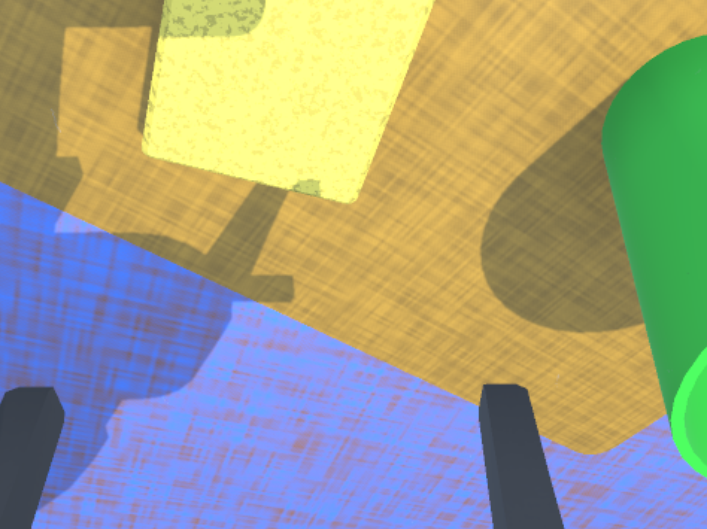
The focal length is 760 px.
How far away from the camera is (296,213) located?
275mm

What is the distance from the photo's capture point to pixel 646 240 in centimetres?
19.9

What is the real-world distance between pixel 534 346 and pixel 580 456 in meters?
0.092

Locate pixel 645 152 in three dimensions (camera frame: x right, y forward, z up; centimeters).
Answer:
(8.2, 21.3, 3.2)

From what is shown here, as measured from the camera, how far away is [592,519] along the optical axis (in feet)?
1.388

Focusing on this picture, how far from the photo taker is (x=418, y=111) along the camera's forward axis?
248mm

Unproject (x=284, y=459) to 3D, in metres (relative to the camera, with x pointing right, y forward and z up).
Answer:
(-0.034, 0.378, -0.097)

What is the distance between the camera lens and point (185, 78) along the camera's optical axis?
0.200 m

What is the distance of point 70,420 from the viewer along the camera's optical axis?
13.93 inches

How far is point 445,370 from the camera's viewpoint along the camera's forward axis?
0.334m

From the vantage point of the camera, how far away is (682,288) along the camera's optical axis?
174 millimetres

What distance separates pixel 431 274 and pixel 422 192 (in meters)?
0.040

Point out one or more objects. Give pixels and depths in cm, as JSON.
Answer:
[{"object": "sponge", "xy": [293, 32], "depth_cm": 19.2}]

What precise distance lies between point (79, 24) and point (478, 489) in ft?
0.972
